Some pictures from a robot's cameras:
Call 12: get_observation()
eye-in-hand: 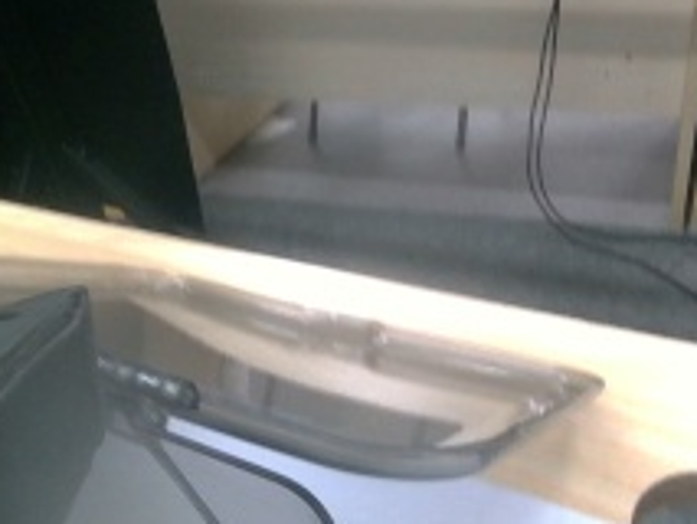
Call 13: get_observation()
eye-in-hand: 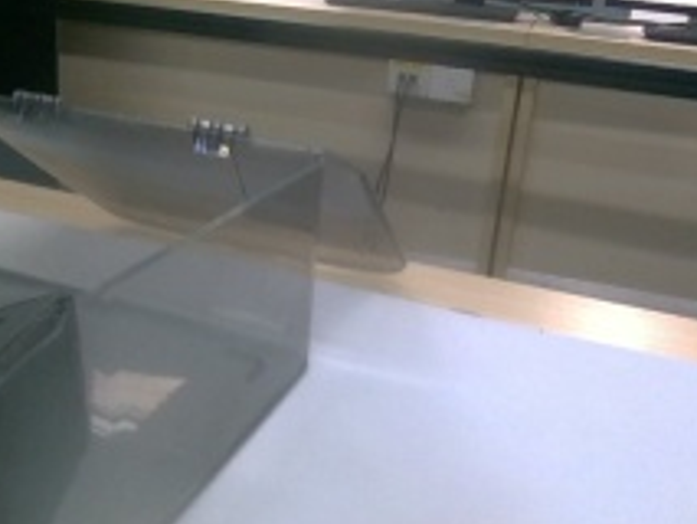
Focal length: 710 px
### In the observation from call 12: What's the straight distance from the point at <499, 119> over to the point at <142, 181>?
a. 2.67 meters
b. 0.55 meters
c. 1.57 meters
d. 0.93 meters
d

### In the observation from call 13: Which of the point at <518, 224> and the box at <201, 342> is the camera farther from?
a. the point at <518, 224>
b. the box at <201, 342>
a

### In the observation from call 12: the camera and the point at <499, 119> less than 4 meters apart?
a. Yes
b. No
a

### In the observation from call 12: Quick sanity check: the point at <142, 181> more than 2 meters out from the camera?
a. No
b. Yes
a

